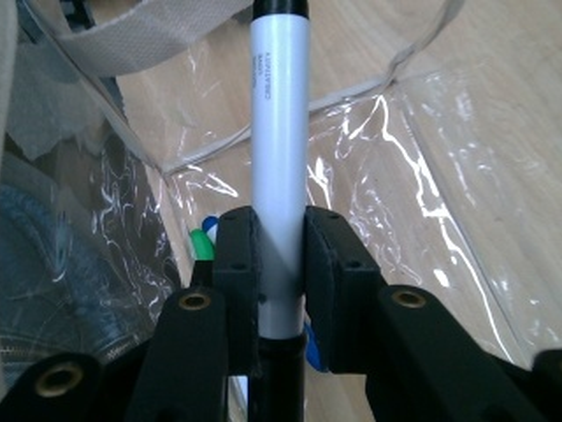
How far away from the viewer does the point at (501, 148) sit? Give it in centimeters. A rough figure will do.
The camera is 30cm from the point at (501, 148).
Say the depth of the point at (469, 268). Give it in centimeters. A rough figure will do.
The point at (469, 268) sits about 28cm away.
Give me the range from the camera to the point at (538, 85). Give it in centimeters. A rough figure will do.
About 31cm from the camera.
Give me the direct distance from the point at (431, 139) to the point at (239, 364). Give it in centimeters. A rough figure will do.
Somewhere around 27cm.
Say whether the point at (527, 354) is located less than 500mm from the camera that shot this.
Yes.
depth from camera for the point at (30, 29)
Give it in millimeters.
109mm.
